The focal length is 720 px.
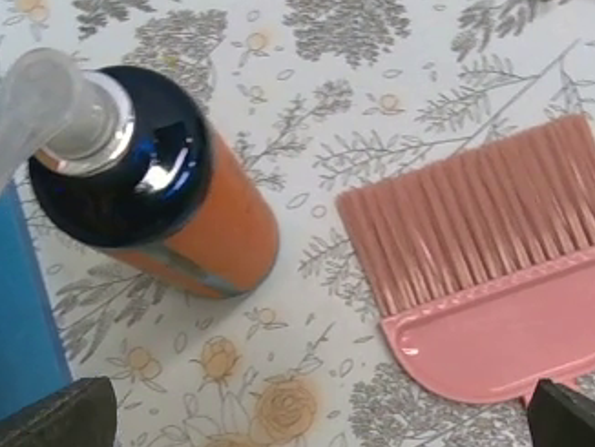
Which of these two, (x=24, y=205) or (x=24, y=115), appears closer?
(x=24, y=115)

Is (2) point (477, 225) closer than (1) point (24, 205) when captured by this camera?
Yes

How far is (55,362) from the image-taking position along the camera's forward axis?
333 millimetres

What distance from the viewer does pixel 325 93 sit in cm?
35.4

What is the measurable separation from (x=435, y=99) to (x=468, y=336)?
4.46 inches

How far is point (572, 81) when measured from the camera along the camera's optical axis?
1.112 feet

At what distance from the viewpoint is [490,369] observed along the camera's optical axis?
1.027 ft

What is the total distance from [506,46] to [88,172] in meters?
0.23

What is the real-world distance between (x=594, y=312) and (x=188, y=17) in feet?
0.79

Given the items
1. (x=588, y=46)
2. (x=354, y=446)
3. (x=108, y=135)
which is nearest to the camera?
(x=108, y=135)

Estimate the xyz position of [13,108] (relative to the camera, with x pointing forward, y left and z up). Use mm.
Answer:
(168, 64, 25)

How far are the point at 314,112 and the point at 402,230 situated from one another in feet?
0.24

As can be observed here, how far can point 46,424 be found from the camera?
11.6cm

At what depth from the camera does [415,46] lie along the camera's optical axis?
0.35m

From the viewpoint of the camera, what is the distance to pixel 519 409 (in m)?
0.31

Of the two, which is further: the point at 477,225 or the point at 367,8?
the point at 367,8

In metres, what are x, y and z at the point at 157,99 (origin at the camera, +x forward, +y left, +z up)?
(0.214, 0.040, 0.035)

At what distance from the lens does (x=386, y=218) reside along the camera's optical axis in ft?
1.10

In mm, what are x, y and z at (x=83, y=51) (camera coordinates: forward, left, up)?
(376, 107, 85)

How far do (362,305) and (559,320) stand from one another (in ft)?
0.29

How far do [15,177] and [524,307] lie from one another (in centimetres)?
25.4

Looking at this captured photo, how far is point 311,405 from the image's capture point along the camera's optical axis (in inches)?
12.65

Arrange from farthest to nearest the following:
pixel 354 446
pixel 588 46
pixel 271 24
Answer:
pixel 271 24, pixel 588 46, pixel 354 446
